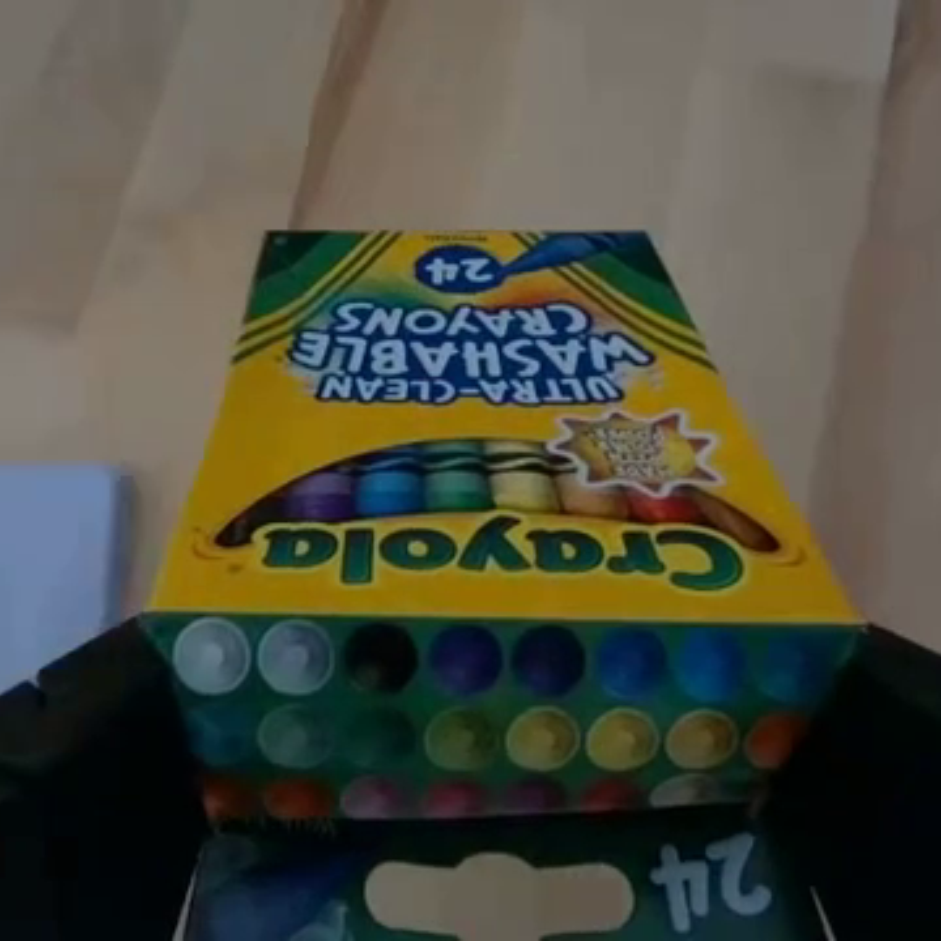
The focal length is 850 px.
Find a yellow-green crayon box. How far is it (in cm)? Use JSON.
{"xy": [503, 615], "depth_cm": 8.9}
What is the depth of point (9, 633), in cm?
19.1
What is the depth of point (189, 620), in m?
0.087
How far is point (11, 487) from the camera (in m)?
0.199
